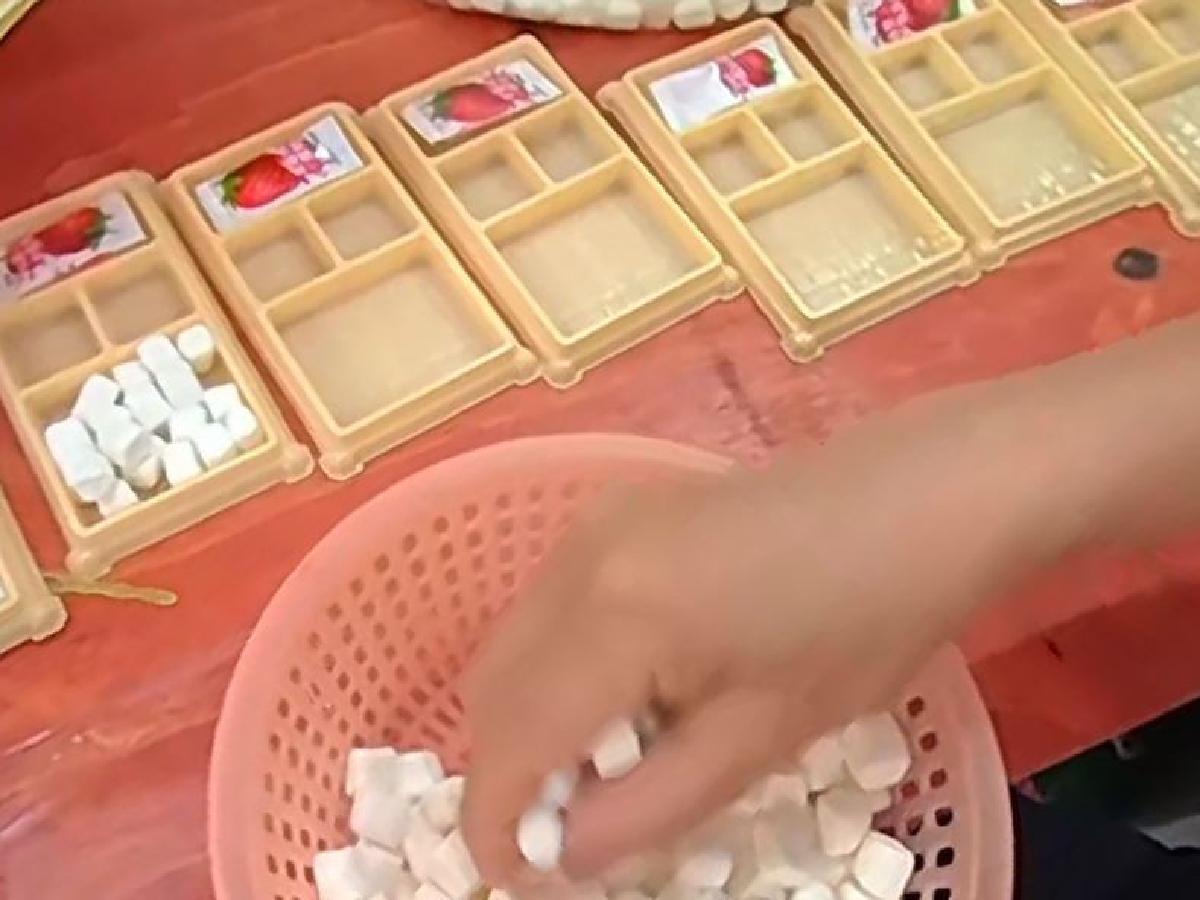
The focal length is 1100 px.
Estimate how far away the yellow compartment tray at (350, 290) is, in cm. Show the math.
Opposite edges: (258, 133), (435, 426)
Actual size ≈ 12.1 cm
Size in pixels = √((435 − 258)² + (426 − 133)²) = 342 px
Distance from the camera = focal length × actual size / size in pixels = 1100 × 12.1 / 342 = 38.9 cm
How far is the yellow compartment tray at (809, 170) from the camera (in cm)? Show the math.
Opposite edges: (690, 46), (892, 316)
Actual size ≈ 12.6 cm
Size in pixels = √((892 − 690)² + (316 − 46)²) = 337 px
Distance from the camera = focal length × actual size / size in pixels = 1100 × 12.6 / 337 = 41.1 cm
